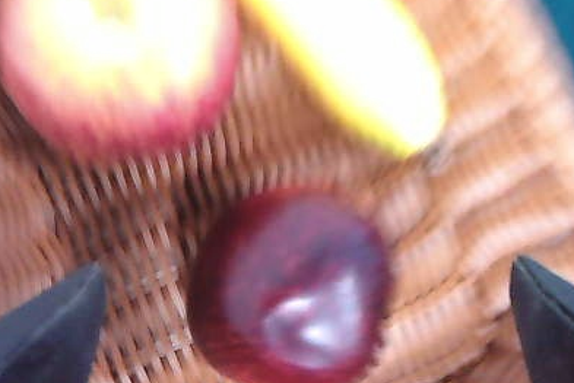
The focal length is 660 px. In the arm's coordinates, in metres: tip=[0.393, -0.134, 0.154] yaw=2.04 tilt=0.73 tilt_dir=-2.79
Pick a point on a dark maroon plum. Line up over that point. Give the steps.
Dark maroon plum: at (291, 275)
Where the gripper would land: (293, 307)
Offset right in the picture ≈ 0.000 m
Offset up in the picture ≈ 0.008 m
Picture right, in the arm's axes = (cos(yaw), sin(yaw)) = (cos(2.04), sin(2.04)) = (-0.452, 0.892)
Picture up, in the arm's axes = (-sin(yaw), cos(yaw)) = (-0.892, -0.452)
Move = offset right × picture right + offset up × picture up = 0.000 × (-0.452, 0.892) + 0.008 × (-0.892, -0.452) = (-0.007, -0.004) m
New position = tip + move = (0.393, -0.134) + (-0.007, -0.004) = (0.386, -0.138) m
Length of the move = √((-0.007)² + (-0.004)²) = 0.008 m
Lined up to begin with (within 0.02 m)? 0.008 < 0.02, so yes
